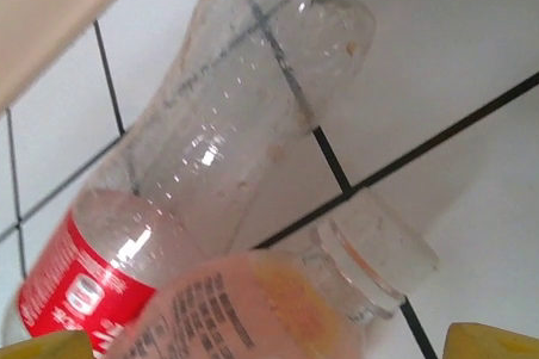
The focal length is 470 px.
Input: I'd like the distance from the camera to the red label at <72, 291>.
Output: approx. 16.4 cm
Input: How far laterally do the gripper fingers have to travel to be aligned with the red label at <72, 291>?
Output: 6.8 cm left
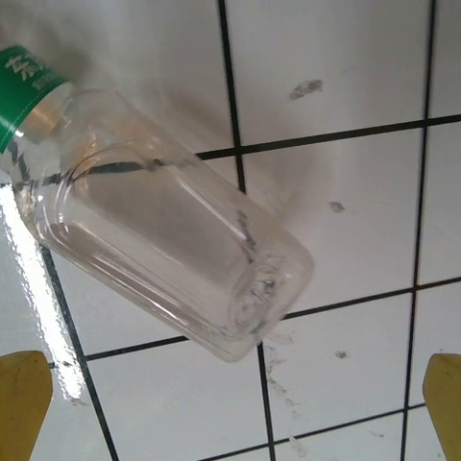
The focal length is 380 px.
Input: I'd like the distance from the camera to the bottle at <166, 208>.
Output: approx. 17.8 cm
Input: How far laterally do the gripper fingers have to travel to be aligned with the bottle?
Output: 3.2 cm left
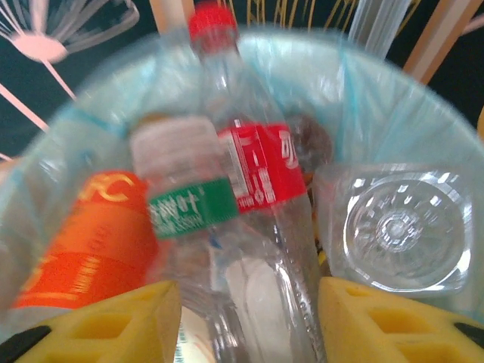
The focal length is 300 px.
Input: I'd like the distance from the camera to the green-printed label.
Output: approx. 12.5 cm
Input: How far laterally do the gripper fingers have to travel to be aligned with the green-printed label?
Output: 2.5 cm left
